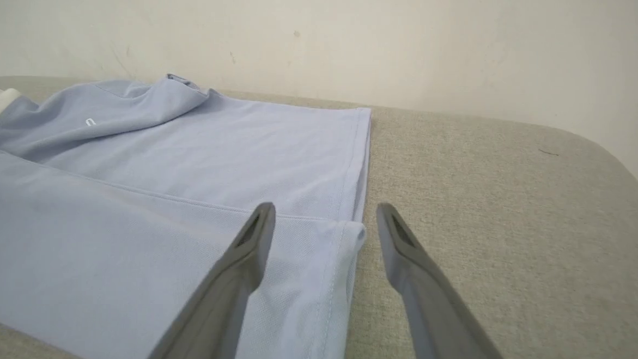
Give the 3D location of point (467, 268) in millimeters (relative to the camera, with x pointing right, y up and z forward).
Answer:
(99, -59, 176)

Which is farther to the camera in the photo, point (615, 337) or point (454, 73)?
point (454, 73)

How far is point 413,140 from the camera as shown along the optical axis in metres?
0.289

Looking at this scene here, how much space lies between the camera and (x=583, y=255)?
7.35 inches

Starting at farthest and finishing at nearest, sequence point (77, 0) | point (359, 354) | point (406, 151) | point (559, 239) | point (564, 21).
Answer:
point (77, 0), point (564, 21), point (406, 151), point (559, 239), point (359, 354)

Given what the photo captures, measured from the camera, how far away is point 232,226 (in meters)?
0.195

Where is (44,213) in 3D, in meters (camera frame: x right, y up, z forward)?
(-0.210, -0.026, 0.203)

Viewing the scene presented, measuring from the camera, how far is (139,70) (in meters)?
0.566

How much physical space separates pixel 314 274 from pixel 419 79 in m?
0.392

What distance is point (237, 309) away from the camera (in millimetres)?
71

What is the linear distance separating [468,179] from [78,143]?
382 mm

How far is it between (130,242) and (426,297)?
19.7cm

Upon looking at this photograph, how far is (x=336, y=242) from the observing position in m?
0.183

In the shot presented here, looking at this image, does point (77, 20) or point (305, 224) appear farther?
point (77, 20)

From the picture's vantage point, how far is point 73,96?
0.318m

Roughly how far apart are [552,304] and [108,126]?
1.335ft

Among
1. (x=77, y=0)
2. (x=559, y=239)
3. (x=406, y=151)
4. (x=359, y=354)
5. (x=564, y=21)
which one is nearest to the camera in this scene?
(x=359, y=354)

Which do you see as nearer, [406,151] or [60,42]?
[406,151]

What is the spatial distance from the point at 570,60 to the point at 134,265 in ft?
1.882

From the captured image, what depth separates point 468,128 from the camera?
12.52 inches

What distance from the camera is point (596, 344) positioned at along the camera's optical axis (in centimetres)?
14.4

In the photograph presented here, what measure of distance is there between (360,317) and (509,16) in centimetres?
43.6

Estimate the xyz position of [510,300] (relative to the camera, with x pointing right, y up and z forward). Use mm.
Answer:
(119, -76, 162)
